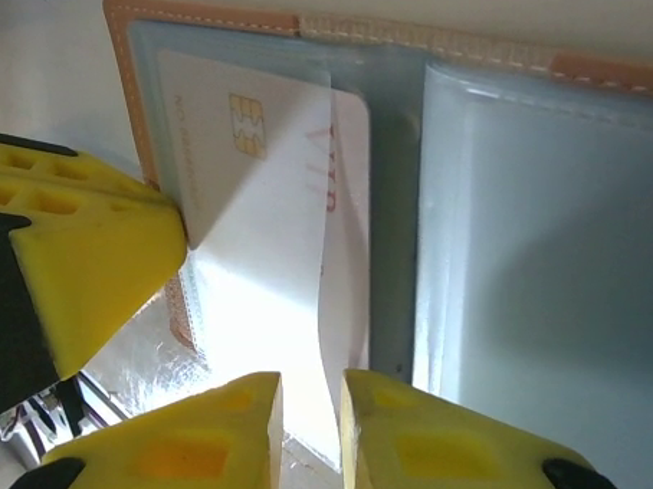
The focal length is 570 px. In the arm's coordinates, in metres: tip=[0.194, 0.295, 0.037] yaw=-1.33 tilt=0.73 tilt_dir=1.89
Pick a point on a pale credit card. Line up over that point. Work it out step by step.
Pale credit card: at (258, 190)
Spot straight below the gripper: (370, 347)
Gap right in the picture ≈ -0.028 m
Gap up in the picture ≈ 0.022 m
Picture right, in the arm's axes = (cos(yaw), sin(yaw)) = (cos(-1.33), sin(-1.33)) = (0.238, -0.971)
Picture up, in the arm's axes = (-sin(yaw), cos(yaw)) = (0.971, 0.238)
Move = gap right · picture right + gap up · picture up = -0.028 · (0.238, -0.971) + 0.022 · (0.971, 0.238) = (0.015, 0.032) m
Target = tip + move = (0.194, 0.295) + (0.015, 0.032) = (0.209, 0.327) m
Distance to move = √(0.015² + 0.032²) = 0.035 m
Lined up already (within 0.02 m)? 0.035 ≥ 0.02, so no
